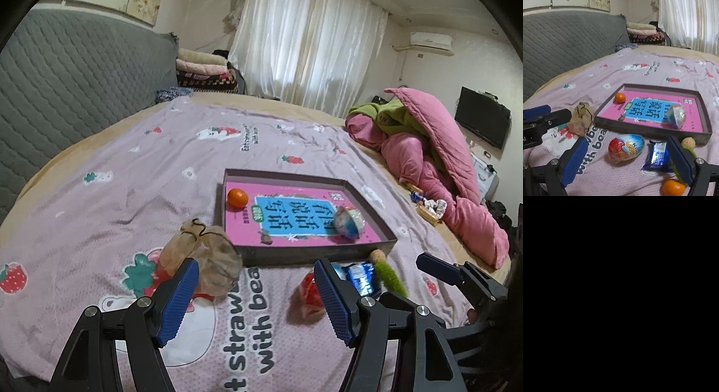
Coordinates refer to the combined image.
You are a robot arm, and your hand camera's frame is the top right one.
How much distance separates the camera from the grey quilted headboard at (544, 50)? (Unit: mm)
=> ~622mm
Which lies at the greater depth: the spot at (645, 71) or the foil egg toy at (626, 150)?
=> The spot at (645, 71)
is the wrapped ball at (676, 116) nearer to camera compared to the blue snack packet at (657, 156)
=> No
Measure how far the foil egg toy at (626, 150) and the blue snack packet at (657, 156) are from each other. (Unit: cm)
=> ~6.2cm
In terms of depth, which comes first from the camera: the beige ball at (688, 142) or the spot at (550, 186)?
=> The spot at (550, 186)
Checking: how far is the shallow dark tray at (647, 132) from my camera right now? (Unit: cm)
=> ~24.8cm
